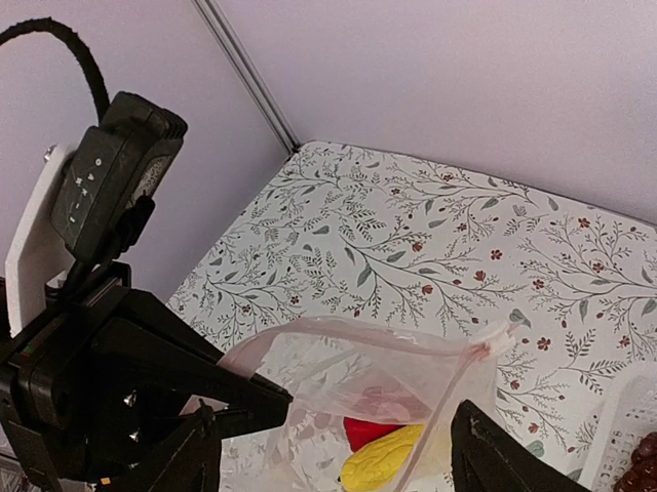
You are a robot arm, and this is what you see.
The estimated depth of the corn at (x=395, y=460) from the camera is 10.9 in.
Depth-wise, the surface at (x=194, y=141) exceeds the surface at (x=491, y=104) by 9.0 in.
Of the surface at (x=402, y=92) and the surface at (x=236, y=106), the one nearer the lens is the surface at (x=402, y=92).
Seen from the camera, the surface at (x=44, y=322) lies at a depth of 3.7 in.
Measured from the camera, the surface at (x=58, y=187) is 3.3 in away.
